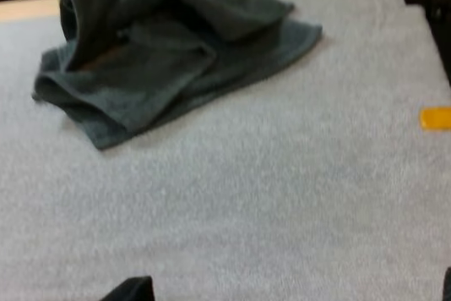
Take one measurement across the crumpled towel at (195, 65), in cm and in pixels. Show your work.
Physical span ≈ 25.6 cm
Opposite edges: (40, 65), (290, 65)
Span in the image = 290 - 40 = 250 px
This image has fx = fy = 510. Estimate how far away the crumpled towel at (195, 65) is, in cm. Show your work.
Depth = focal length · physical span / span in the image = 510 · 25.6 / 250 = 52.2 cm
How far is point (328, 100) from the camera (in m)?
0.492
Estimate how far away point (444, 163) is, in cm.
42.8
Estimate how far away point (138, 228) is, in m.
0.421
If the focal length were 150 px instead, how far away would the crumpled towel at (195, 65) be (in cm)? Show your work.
Depth = focal length · physical span / span in the image = 150 · 25.6 / 250 = 15.4 cm
